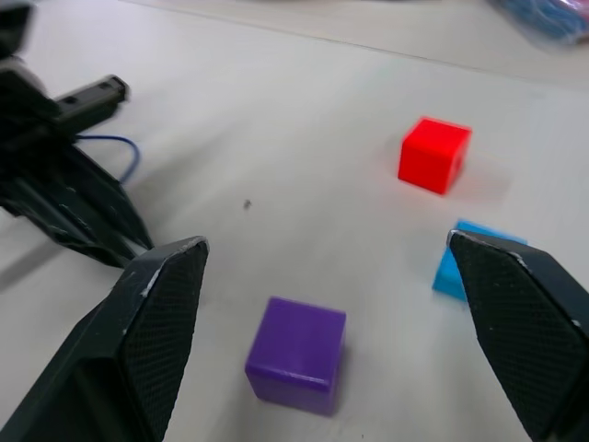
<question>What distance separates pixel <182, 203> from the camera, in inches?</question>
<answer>About 8.5 inches.</answer>
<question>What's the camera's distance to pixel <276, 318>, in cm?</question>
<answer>About 12.7 centimetres.</answer>
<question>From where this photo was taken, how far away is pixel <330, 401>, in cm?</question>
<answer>About 11.9 centimetres.</answer>
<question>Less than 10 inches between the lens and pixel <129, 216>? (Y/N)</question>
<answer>Y.</answer>
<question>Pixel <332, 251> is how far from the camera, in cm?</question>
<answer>About 18.0 centimetres.</answer>
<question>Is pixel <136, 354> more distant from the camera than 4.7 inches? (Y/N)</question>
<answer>N.</answer>
